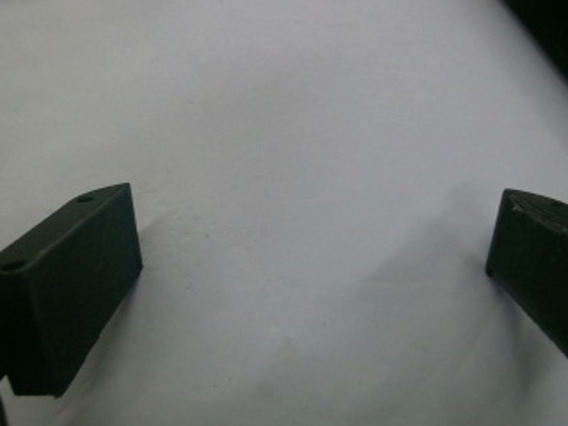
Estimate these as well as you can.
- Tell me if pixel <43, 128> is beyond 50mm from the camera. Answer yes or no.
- yes
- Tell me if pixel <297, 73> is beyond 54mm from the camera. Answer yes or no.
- yes
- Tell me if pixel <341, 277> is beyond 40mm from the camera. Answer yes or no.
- yes
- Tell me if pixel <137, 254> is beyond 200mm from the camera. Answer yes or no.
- no
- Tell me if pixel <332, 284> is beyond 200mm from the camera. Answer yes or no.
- no
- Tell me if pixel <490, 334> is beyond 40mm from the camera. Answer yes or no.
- yes
